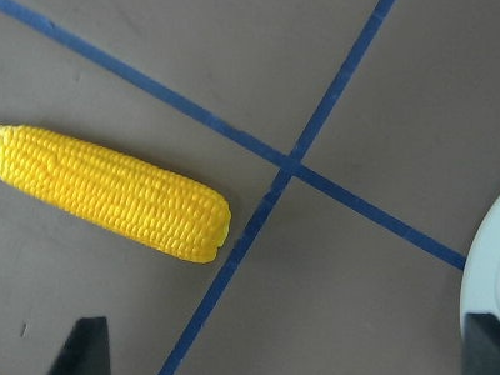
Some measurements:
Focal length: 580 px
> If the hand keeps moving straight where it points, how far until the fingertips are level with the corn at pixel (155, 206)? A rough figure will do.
Looks like 19 cm.
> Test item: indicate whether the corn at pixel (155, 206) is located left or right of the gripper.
Left, judging by the image.
